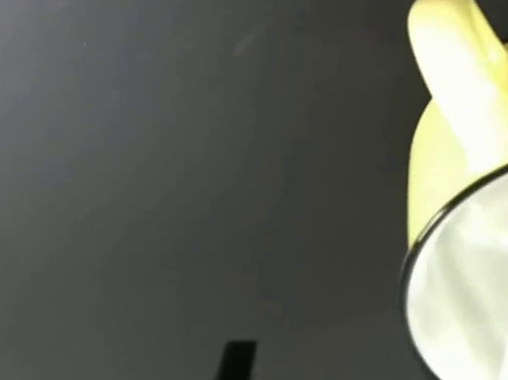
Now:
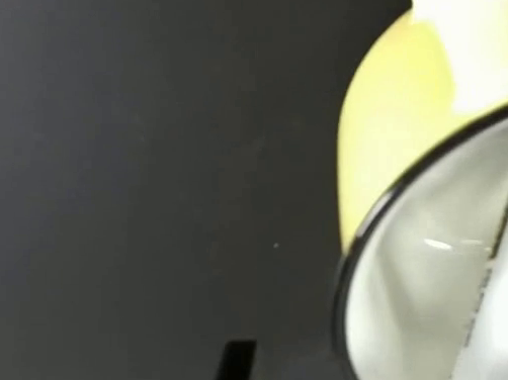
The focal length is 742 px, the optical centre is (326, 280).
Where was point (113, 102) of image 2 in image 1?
[334, 190]
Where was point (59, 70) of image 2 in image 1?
[299, 167]
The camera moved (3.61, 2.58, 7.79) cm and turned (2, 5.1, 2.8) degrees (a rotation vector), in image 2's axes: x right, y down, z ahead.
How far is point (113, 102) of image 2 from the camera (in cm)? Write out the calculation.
Match in image 1: (334, 190)
Lens distortion: small
With the camera's turn undone = (334, 190) rotated by (-2, -5.1, -2.8) degrees = (264, 217)
Shift in x = 264 - 113 = 151 px
Pixels from centre = 264 - 326 = -62 px
Depth = (focal length * move right - pixels from centre * move ahead) / shift = (742 * 3.61 - (-62) * 7.79) / 151 = (2678.62 - (-482.98)) / 151 = 3161.6 / 151 = 20.9 cm
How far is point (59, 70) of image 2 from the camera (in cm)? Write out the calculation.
Match in image 1: (299, 167)
Lens distortion: small
With the camera's turn undone = (299, 167) rotated by (-2, -5.1, -2.8) degrees = (228, 196)
Shift in x = 228 - 59 = 169 px
Pixels from centre = 228 - 326 = -98 px
Depth = (focal length * move right - pixels from centre * move ahead) / shift = (742 * 3.61 - (-98) * 7.79) / 169 = (2678.62 - (-763.42)) / 169 = 3442.04 / 169 = 20.4 cm
